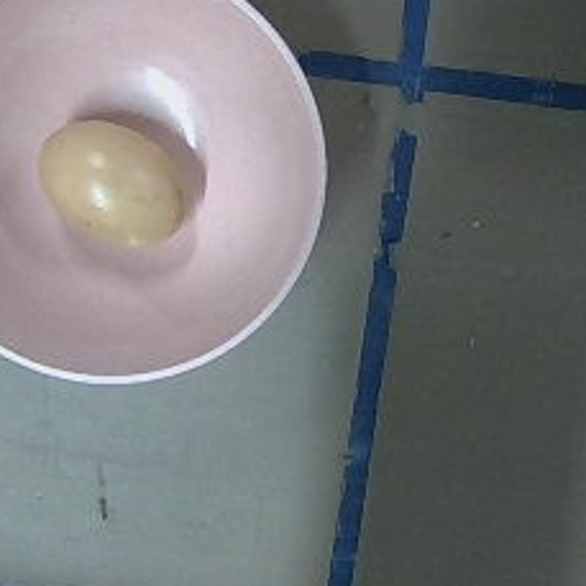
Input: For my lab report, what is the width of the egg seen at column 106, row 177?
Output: 4.1 centimeters
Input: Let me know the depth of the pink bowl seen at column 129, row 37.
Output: 45.0 centimeters
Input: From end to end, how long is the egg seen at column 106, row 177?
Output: 5.8 centimeters
